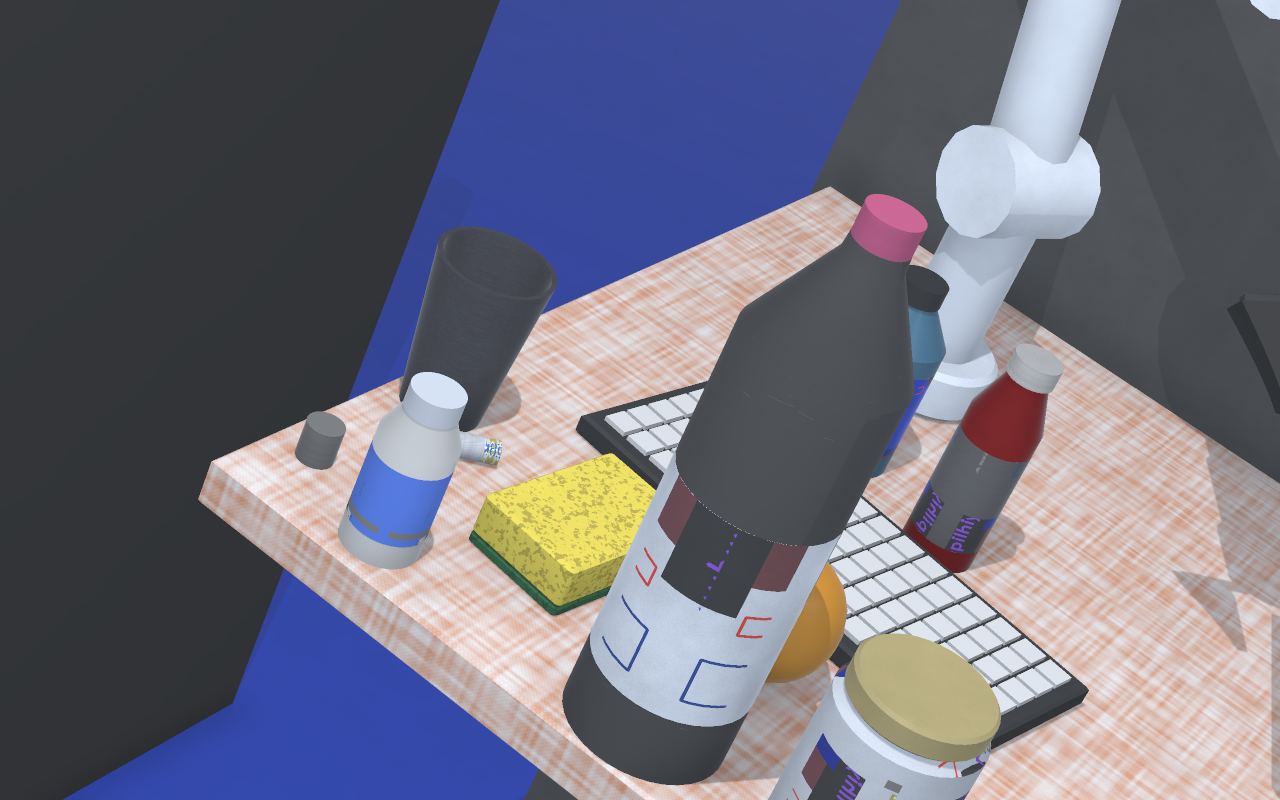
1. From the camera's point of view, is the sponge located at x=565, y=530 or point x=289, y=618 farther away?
point x=289, y=618
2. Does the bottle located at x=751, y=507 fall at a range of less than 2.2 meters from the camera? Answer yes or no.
yes
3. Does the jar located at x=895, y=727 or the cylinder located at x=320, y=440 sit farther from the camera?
the cylinder
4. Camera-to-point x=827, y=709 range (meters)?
1.20 meters
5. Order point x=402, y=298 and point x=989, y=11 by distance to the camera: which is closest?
point x=989, y=11
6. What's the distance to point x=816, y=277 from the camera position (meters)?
1.13 meters
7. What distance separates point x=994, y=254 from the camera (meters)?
1.60 meters
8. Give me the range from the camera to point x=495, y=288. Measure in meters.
1.43 meters
